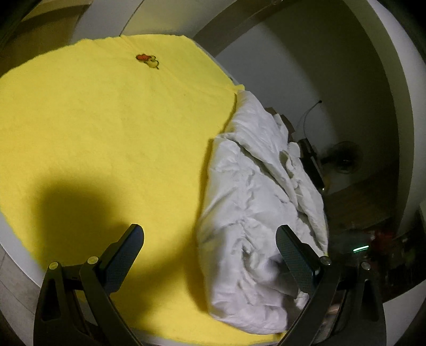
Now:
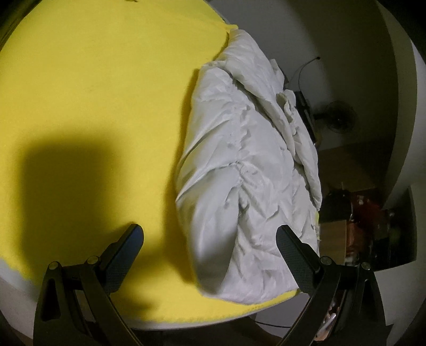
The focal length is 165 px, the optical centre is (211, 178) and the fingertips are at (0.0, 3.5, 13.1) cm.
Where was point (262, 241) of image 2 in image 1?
[264, 280]
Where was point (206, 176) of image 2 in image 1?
[219, 231]
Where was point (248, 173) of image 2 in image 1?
[250, 228]
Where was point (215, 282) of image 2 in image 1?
[223, 306]
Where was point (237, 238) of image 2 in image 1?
[242, 275]
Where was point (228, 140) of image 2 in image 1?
[236, 203]
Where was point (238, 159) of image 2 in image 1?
[243, 217]
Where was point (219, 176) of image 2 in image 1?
[228, 231]
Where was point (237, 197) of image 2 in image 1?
[241, 245]
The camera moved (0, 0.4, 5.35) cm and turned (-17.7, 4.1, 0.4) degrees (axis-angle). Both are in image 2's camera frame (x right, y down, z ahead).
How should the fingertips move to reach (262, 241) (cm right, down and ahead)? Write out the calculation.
In image 1: (264, 280)
Lens distortion: too large to triangulate
Estimated depth ≈ 19.5 cm
Right of the camera ≈ 6.6 cm
Down from the camera ≈ 8.2 cm
From the fingertips = (right, down, depth) − fingertips = (6.6, 8.2, 19.5) − (0.0, 3.5, 13.1) = (6.6, 4.7, 6.4) cm
Is that point where the fingertips would close? no
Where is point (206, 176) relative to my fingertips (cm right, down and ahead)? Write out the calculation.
In image 1: (219, 231)
Lens distortion: small
With the camera's turn undone = (219, 231) rotated by (17.7, -4.1, -0.4) degrees = (207, 178)
Disparity in y = 178 − 176 = 2 px, too small to triangulate
Estimated depth ≈ 13.2 cm
Right of the camera = (x − centre x) × depth ÷ focal length = (206 − 211) × 13.2 ÷ 165 = -0.4 cm
Down from the camera = (y − centre y) × depth ÷ focal length = (176 − 178) × 13.2 ÷ 165 = -0.2 cm
From the fingertips = (right, down, depth) − fingertips = (-0.4, -0.2, 13.2) − (0.0, 3.5, 13.1) = (-0.4, -3.7, 0.1) cm
Is that point where the fingertips would close? no
